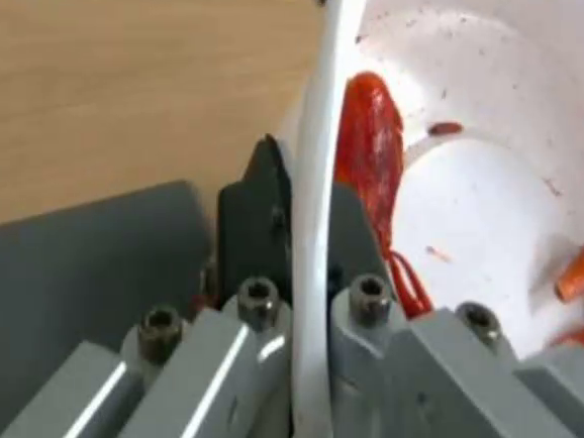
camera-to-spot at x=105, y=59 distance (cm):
61.1
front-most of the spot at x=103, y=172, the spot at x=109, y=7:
spot at x=103, y=172
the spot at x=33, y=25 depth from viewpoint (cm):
57.9
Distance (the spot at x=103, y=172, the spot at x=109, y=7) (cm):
21.3
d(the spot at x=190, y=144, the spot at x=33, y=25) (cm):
23.0
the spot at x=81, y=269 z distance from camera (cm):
47.7
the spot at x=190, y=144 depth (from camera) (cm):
61.7
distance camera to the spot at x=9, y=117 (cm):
51.0
